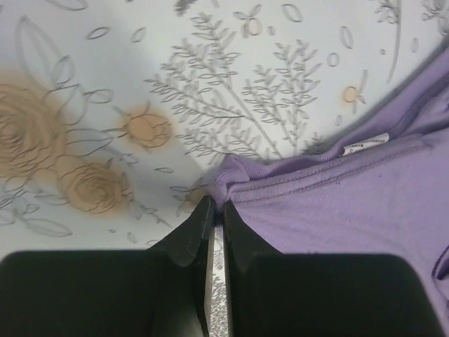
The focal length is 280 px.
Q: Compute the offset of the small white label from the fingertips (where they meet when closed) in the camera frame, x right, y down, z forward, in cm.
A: 9.5, -3.7, 0.7
